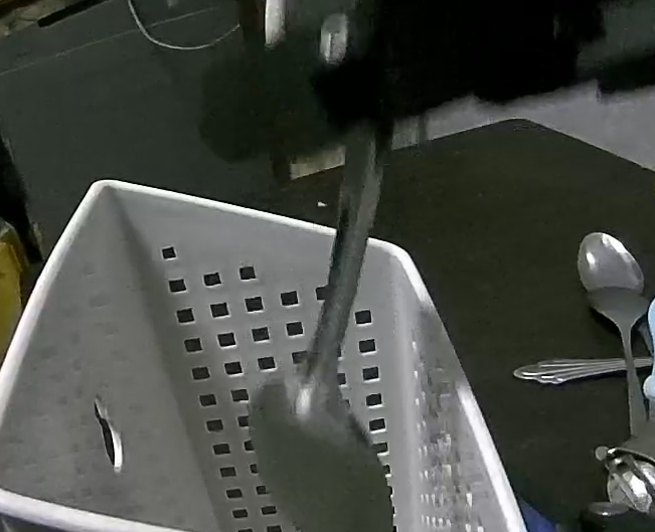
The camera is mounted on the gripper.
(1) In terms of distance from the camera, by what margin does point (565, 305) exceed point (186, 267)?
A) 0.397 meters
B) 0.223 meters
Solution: B
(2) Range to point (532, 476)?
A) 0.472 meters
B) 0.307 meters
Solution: B
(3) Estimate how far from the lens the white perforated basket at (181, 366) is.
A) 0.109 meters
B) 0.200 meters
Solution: B
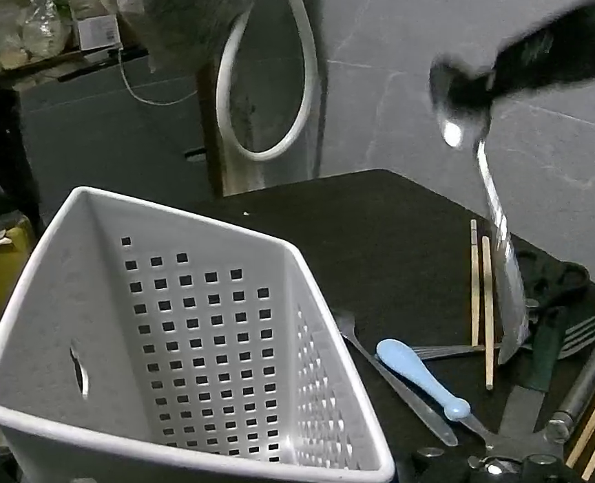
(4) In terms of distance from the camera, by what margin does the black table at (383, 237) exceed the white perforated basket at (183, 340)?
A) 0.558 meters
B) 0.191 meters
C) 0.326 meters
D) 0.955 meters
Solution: C
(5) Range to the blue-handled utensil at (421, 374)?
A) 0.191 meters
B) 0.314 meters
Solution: B
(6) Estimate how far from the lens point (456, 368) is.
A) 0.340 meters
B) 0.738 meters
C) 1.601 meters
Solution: A
